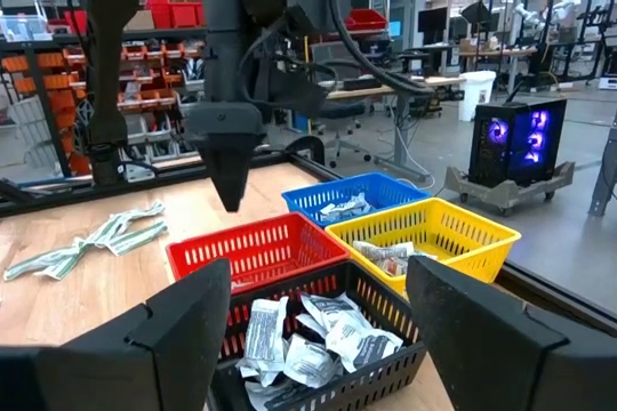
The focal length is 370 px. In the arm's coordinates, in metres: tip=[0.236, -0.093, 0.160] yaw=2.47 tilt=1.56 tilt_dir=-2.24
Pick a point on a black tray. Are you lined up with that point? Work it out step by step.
Black tray: pixel (383, 365)
Spot straight below the gripper: below the image
Offset right in the image ~ 0.044 m
Offset up in the image ~ 0.090 m
Image right, in the arm's axes = (cos(yaw), sin(yaw)) = (cos(2.47), sin(2.47)) = (-0.783, 0.622)
Image up, in the arm's axes = (-sin(yaw), cos(yaw)) = (-0.622, -0.783)
Move = offset right * image right + offset up * image up = 0.044 * (-0.783, 0.622) + 0.090 * (-0.622, -0.783) = (-0.090, -0.043) m
Goal = tip + move = (0.236, -0.093) + (-0.090, -0.043) = (0.146, -0.136) m
Distance to move = sqrt((-0.090)**2 + (-0.043)**2) = 0.100 m
Lined up (within 0.02 m)? 0.100 >= 0.02, so no
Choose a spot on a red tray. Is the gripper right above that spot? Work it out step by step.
Red tray: pixel (246, 257)
Spot straight below the gripper: below the image
Offset right in the image ~ -0.061 m
Offset up in the image ~ 0.267 m
Image right, in the arm's axes = (cos(yaw), sin(yaw)) = (cos(2.47), sin(2.47)) = (-0.783, 0.622)
Image up, in the arm's axes = (-sin(yaw), cos(yaw)) = (-0.622, -0.783)
Move = offset right * image right + offset up * image up = -0.061 * (-0.783, 0.622) + 0.267 * (-0.622, -0.783) = (-0.118, -0.247) m
Goal = tip + move = (0.236, -0.093) + (-0.118, -0.247) = (0.118, -0.340) m
Distance to move = sqrt((-0.118)**2 + (-0.247)**2) = 0.274 m
Lined up (within 0.02 m)? 0.274 >= 0.02, so no
